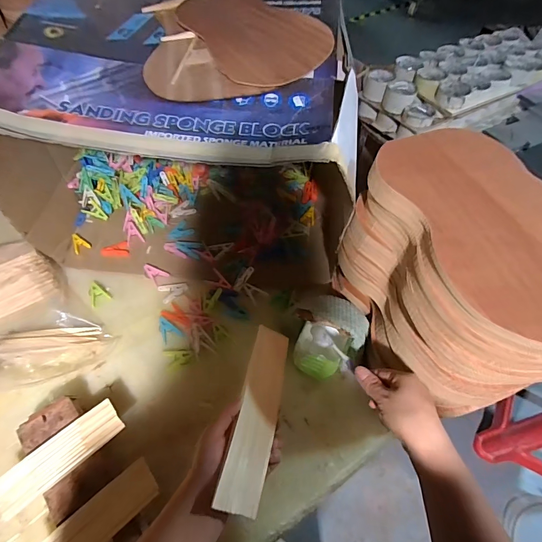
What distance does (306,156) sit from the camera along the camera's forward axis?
46.7 centimetres

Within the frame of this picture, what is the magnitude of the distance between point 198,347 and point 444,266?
39.9 cm

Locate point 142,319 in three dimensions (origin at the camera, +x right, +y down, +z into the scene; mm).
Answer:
(-244, 94, 643)

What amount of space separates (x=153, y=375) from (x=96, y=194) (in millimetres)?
435

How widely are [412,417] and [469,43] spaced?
132.1cm

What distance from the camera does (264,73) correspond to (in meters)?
0.554

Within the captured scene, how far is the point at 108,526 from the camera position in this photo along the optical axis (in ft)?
1.314

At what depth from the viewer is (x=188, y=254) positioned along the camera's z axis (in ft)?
2.408

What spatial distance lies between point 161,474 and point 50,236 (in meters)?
0.510

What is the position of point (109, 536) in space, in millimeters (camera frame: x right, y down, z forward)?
(-201, 329, 396)

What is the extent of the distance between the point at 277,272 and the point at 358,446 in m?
0.347

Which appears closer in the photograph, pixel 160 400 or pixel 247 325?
pixel 160 400

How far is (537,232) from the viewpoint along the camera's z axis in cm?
43.6

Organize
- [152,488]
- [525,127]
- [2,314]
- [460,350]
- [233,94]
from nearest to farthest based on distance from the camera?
[460,350] < [152,488] < [233,94] < [2,314] < [525,127]

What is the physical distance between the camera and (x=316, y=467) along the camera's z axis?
522mm

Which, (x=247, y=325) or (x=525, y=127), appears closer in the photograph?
(x=247, y=325)

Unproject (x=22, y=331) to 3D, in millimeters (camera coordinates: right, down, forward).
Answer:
(-439, 109, 582)

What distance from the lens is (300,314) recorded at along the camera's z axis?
57.4cm

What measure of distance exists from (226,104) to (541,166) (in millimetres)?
962

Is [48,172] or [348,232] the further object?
[48,172]

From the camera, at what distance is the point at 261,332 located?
499 millimetres

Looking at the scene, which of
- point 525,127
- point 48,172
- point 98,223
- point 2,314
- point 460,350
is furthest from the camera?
point 525,127

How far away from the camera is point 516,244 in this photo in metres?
0.422
